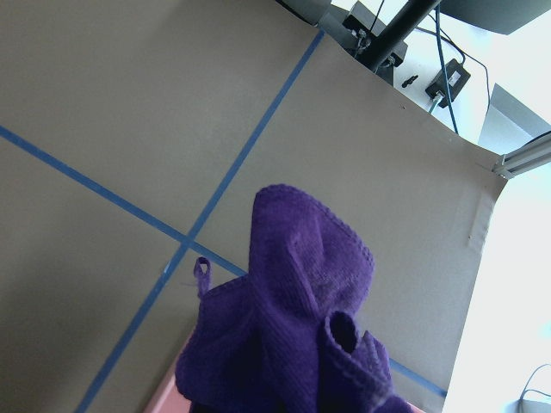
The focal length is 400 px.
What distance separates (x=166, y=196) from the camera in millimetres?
474

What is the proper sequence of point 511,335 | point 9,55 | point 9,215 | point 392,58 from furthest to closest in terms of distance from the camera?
point 392,58, point 511,335, point 9,55, point 9,215

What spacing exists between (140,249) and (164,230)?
0.034 m

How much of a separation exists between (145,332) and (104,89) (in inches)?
11.50

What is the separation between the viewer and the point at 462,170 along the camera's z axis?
0.657 m

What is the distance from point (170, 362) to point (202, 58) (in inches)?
15.30

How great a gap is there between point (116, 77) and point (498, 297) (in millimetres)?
626

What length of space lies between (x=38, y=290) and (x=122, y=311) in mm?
84

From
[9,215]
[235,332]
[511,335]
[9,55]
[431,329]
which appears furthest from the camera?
[511,335]

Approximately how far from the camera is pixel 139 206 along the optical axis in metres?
0.460

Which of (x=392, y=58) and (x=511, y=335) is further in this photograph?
(x=392, y=58)

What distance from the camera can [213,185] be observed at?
19.62 inches

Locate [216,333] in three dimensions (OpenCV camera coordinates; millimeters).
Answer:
(-23, 49, 153)

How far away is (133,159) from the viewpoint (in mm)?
473

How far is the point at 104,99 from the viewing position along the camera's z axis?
0.481 metres

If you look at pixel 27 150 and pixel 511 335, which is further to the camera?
pixel 511 335

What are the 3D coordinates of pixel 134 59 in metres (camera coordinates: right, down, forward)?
(-0.181, -0.186, 0.509)

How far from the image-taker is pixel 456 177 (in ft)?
2.121

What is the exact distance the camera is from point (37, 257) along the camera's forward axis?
1.338 feet

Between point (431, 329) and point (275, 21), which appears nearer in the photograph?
point (431, 329)

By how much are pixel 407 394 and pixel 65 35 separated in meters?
0.620

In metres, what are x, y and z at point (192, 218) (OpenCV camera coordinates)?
(-0.101, 0.016, 0.477)

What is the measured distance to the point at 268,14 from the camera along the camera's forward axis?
1.992 feet
